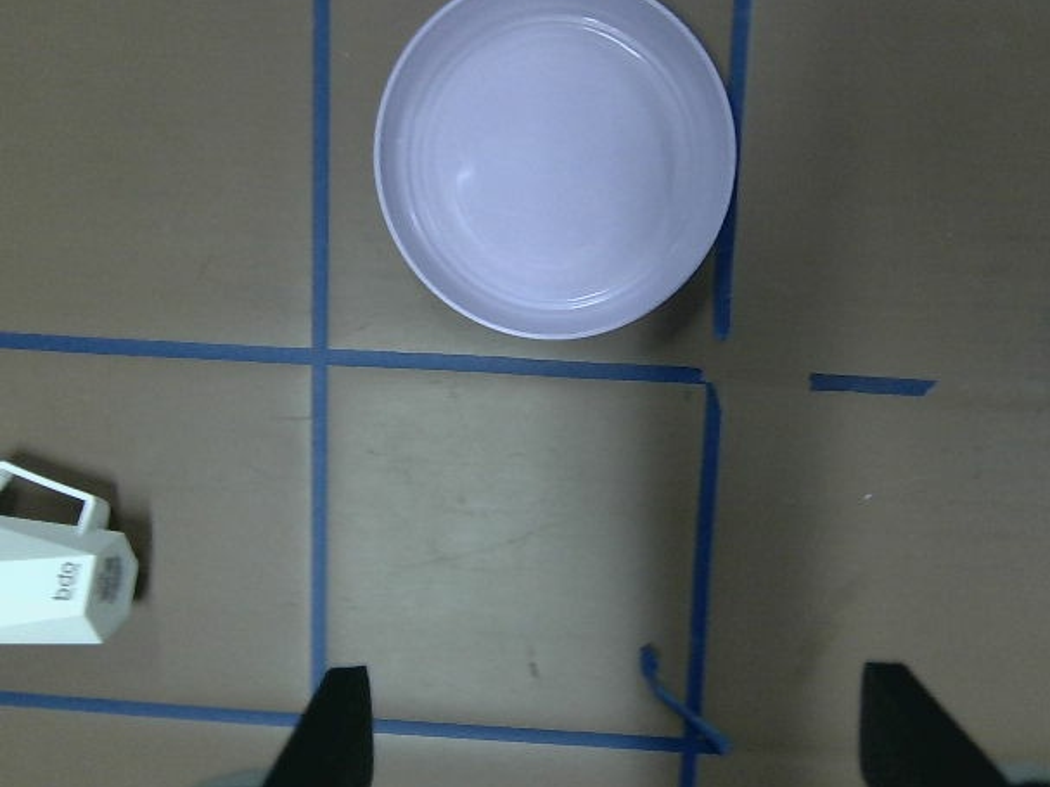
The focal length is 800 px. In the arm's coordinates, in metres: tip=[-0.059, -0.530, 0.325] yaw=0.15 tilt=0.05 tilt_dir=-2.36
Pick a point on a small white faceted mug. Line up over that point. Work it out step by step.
Small white faceted mug: pixel (66, 576)
Where the gripper would land: (599, 407)
Gap right in the picture ≈ -0.301 m
Gap up in the picture ≈ -0.087 m
Picture right, in the arm's axes = (cos(yaw), sin(yaw)) = (cos(0.15), sin(0.15)) = (0.989, 0.149)
Picture up, in the arm's axes = (-sin(yaw), cos(yaw)) = (-0.149, 0.989)
Move = gap right × picture right + gap up × picture up = -0.301 × (0.989, 0.149) + (-0.087) × (-0.149, 0.989) = (-0.285, -0.131) m
Target = tip + move = (-0.059, -0.530) + (-0.285, -0.131) = (-0.344, -0.661) m
Distance to move = √((-0.285)² + (-0.131)²) = 0.314 m
Lined up to begin with (within 0.02 m)? 0.314 ≥ 0.02, so no
